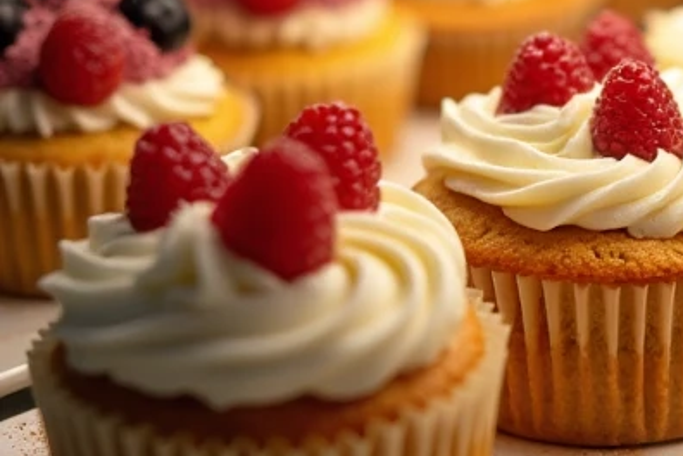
the swirled white frosting located at (254, 311) maximum length	62 mm
depth reading for the swirled white frosting located at (254, 311)	476 mm
the white cream dollop located at (604, 187) distance from viewpoint	537 mm
depth reading for the dessert on tray located at (269, 380)	475 mm
